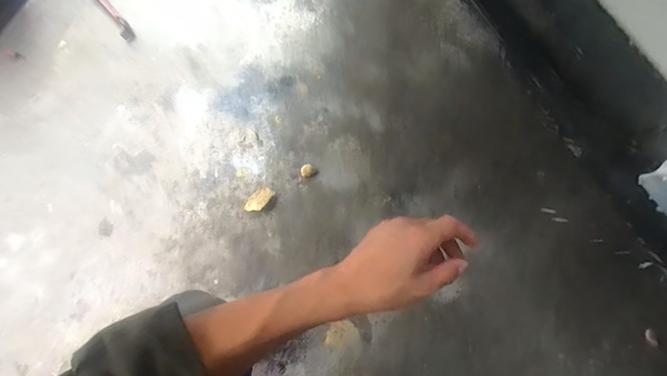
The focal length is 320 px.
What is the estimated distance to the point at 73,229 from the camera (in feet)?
2.23

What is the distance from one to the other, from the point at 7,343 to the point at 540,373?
0.98 meters

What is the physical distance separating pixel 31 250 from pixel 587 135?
954mm

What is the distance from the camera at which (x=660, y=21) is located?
1.006 feet

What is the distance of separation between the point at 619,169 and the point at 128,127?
0.86m

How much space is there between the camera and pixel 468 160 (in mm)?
729

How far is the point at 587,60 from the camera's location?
377 mm

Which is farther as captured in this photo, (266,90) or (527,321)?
(266,90)

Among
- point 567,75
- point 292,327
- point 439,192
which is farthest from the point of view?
point 439,192

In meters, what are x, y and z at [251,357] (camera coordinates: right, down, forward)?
(-0.068, 0.140, 0.269)

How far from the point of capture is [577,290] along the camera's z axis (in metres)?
0.65

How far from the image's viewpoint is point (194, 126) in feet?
2.40

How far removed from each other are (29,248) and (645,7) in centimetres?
99.6

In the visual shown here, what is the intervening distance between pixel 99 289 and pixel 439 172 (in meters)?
0.74

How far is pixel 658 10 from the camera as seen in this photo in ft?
1.00

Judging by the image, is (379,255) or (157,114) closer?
(379,255)

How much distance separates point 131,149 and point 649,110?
2.851 feet

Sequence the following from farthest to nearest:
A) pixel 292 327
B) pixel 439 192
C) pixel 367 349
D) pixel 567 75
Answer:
pixel 439 192, pixel 367 349, pixel 567 75, pixel 292 327

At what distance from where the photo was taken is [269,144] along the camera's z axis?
72.6 cm

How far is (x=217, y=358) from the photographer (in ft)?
0.84

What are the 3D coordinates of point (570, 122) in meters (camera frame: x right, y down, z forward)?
(0.302, -0.084, 0.413)

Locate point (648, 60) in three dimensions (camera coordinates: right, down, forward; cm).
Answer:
(32.3, -13.1, 33.2)

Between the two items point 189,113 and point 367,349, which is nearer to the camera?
point 367,349
